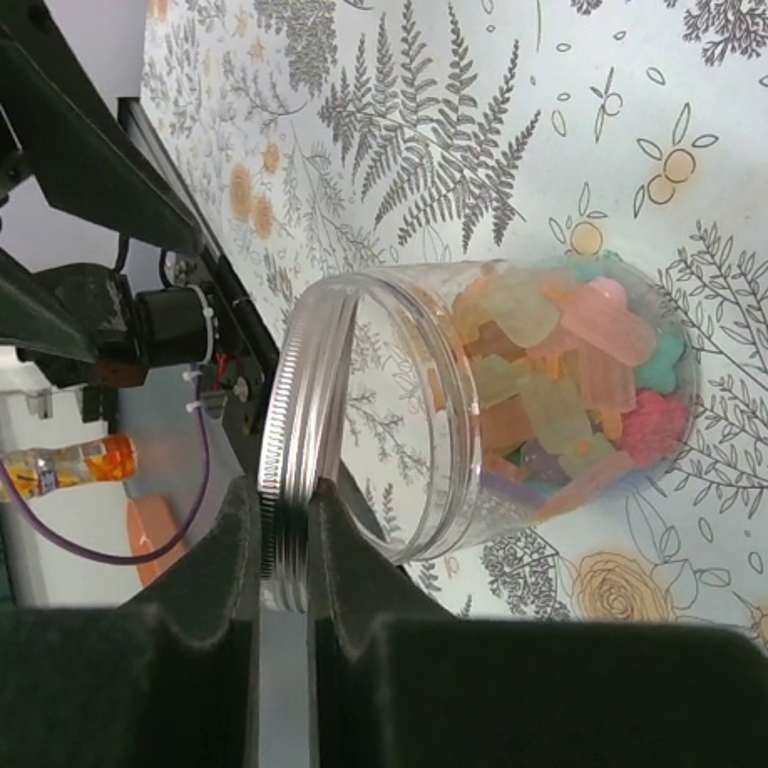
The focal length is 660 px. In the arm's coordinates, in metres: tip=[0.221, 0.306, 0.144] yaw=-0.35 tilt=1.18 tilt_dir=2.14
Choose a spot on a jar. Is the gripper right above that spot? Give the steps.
Jar: pixel (517, 392)
Going straight down, the gripper lands at: (660, 416)
Gap right in the image ≈ 0.008 m (measured parallel to the ground, though from here the point appears left of the landing spot)
Gap up in the image ≈ 0.018 m
Image right, in the arm's axes = (cos(yaw), sin(yaw)) = (cos(-0.35), sin(-0.35)) = (0.939, -0.343)
Image up, in the arm's axes = (-sin(yaw), cos(yaw)) = (0.343, 0.939)
Move = gap right × image right + gap up × image up = 0.008 × (0.939, -0.343) + 0.018 × (0.343, 0.939) = (0.014, 0.014) m
Target = tip + move = (0.221, 0.306) + (0.014, 0.014) = (0.235, 0.320) m
Length of the move = √(0.014² + 0.014²) = 0.01980 m
Lined up (within 0.02 m)? 0.01980 < 0.02, so yes
